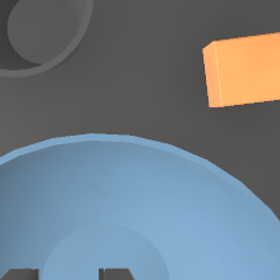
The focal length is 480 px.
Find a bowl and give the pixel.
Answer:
(115,222)

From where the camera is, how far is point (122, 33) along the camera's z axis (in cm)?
28.5

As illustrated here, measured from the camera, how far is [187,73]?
11.33 inches

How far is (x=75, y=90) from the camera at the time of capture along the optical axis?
0.286m

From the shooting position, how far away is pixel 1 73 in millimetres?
205

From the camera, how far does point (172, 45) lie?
286 millimetres

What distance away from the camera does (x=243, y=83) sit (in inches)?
10.04

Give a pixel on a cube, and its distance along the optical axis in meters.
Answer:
(244,70), 0.255 meters

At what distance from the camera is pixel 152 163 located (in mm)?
246
